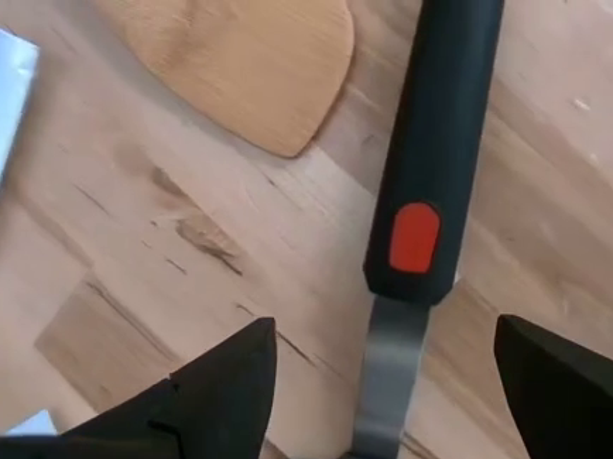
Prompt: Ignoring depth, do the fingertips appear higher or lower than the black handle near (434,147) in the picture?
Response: lower

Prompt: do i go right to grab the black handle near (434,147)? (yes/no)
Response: yes

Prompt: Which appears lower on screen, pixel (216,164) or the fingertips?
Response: the fingertips

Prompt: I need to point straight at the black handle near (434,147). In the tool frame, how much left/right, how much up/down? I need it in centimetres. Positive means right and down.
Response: 1.3, -3.9

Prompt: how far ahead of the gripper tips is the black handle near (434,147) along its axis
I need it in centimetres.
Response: 3.6

